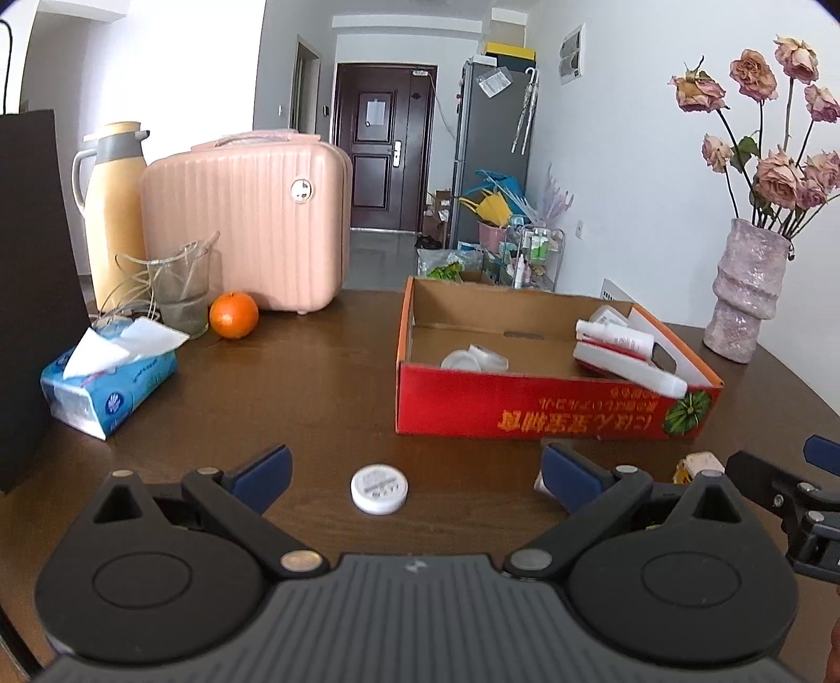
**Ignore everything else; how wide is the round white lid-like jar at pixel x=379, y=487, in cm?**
4 cm

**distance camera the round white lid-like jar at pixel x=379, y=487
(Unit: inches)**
11 in

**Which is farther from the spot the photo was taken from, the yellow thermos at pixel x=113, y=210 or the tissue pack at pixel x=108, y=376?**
the yellow thermos

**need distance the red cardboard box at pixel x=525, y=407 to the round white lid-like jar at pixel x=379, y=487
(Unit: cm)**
14 cm

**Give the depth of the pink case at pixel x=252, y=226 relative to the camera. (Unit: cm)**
46 cm

